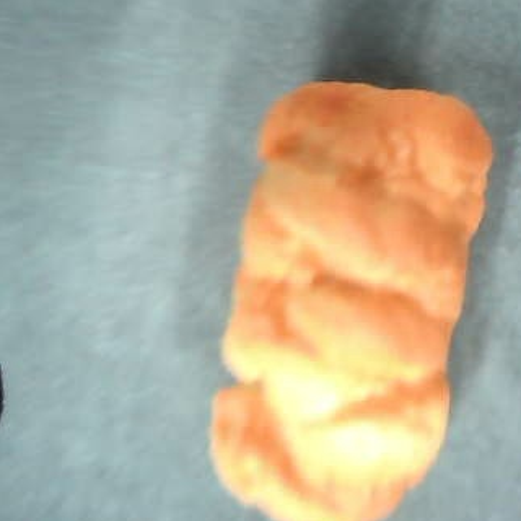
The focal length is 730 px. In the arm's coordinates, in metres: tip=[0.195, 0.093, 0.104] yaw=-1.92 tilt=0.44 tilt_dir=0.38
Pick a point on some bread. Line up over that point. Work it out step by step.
Bread: at (345, 305)
Spot straight below the gripper: (330, 328)
Offset right in the picture ≈ 0.003 m
Offset up in the picture ≈ 0.005 m
Picture right, in the arm's axes = (cos(yaw), sin(yaw)) = (cos(-1.92), sin(-1.92)) = (-0.342, -0.940)
Picture up, in the arm's axes = (-sin(yaw), cos(yaw)) = (0.940, -0.342)
Move = offset right × picture right + offset up × picture up = 0.003 × (-0.342, -0.940) + 0.005 × (0.940, -0.342) = (0.004, -0.005) m
Target = tip + move = (0.195, 0.093) + (0.004, -0.005) = (0.199, 0.088) m
Distance to move = √(0.004² + (-0.005)²) = 0.006 m
Lined up already (within 0.02 m)? 0.006 < 0.02, so yes
